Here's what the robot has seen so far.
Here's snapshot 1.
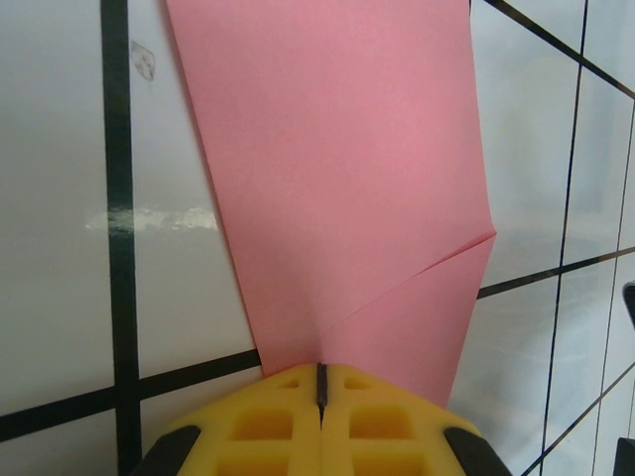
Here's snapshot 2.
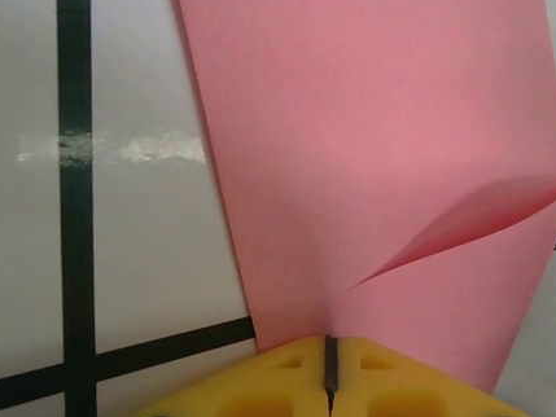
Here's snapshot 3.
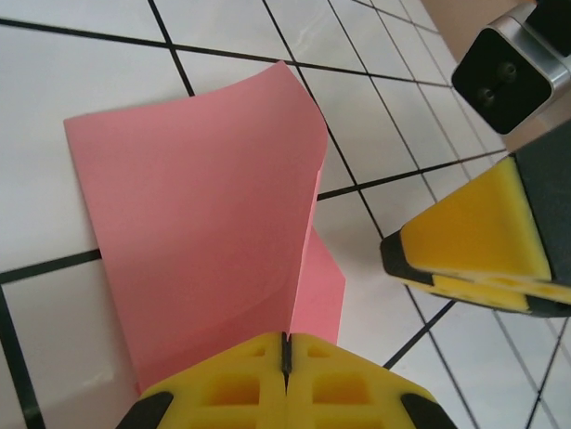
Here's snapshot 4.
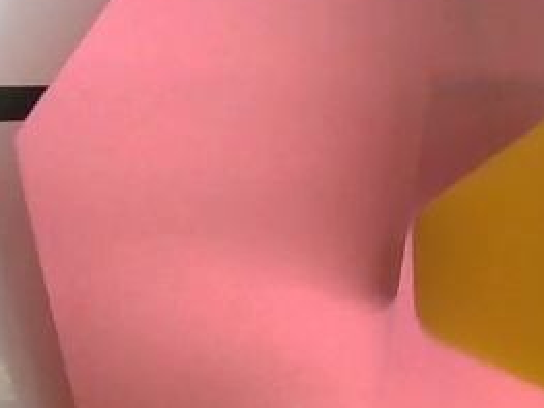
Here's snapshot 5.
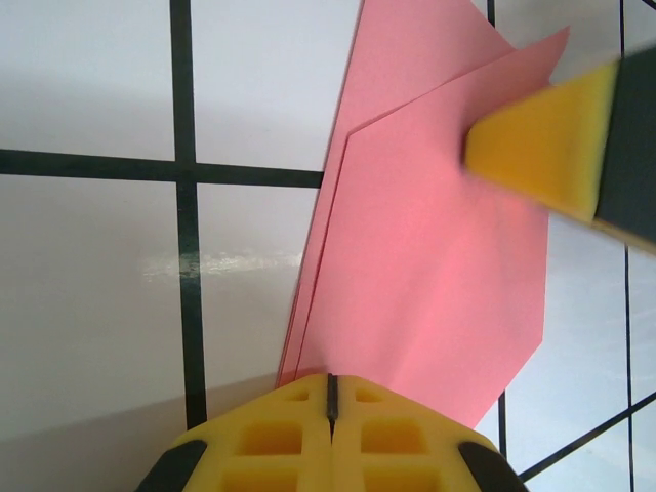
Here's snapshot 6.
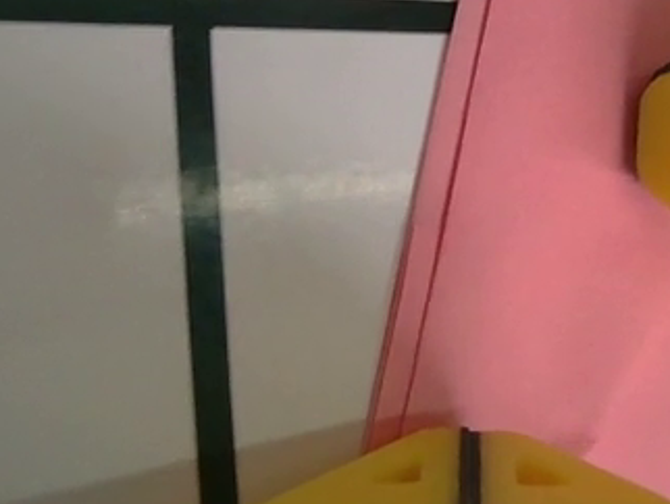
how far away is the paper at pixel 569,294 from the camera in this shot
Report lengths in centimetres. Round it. 10 cm, roughly.
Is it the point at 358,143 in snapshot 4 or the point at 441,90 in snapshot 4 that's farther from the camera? The point at 441,90 in snapshot 4, it's more distant.
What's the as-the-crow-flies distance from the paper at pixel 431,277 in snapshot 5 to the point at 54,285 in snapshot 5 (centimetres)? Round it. That's roughly 9 cm.
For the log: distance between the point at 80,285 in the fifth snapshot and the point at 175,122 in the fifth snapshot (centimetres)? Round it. Somewhere around 3 cm.
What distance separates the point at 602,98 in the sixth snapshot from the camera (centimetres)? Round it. Approximately 10 cm.
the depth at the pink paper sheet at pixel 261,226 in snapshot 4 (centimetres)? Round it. I'd say 10 cm.
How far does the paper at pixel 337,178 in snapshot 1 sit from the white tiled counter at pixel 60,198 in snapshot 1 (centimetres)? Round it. About 6 cm apart.
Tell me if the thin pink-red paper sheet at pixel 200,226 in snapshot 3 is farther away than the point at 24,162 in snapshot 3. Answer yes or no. Yes
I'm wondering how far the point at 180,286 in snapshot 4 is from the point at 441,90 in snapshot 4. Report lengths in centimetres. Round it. About 6 cm.
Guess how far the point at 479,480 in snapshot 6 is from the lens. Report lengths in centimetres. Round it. Approximately 8 cm.
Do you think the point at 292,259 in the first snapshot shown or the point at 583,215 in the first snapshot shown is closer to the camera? Going with the point at 292,259 in the first snapshot shown.
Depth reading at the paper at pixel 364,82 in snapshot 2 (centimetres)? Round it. I'd say 9 cm.
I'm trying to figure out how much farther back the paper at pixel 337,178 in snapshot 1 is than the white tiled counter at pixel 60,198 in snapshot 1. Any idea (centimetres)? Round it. The paper at pixel 337,178 in snapshot 1 is farther by 3 cm.
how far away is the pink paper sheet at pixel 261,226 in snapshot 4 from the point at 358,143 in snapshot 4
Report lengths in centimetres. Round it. Around 2 cm.
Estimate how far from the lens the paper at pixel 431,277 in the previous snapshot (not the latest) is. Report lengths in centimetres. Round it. The paper at pixel 431,277 in the previous snapshot (not the latest) sits about 12 cm away.
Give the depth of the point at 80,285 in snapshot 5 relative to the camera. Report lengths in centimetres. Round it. Its depth is about 7 cm.
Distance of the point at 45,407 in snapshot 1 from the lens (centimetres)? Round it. Somewhere near 6 cm.
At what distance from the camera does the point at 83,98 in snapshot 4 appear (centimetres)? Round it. Maybe 9 cm.
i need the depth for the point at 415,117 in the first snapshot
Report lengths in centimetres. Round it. The camera is 11 cm from the point at 415,117 in the first snapshot.
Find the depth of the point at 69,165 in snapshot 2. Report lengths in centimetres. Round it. That's 7 cm.
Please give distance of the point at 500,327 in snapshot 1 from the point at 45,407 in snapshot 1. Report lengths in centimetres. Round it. It comes to 15 cm.
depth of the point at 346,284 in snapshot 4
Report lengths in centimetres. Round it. It's about 10 cm away.
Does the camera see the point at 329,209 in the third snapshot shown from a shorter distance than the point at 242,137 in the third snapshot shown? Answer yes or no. No
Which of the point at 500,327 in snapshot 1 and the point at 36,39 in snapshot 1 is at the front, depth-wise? Closer: the point at 36,39 in snapshot 1
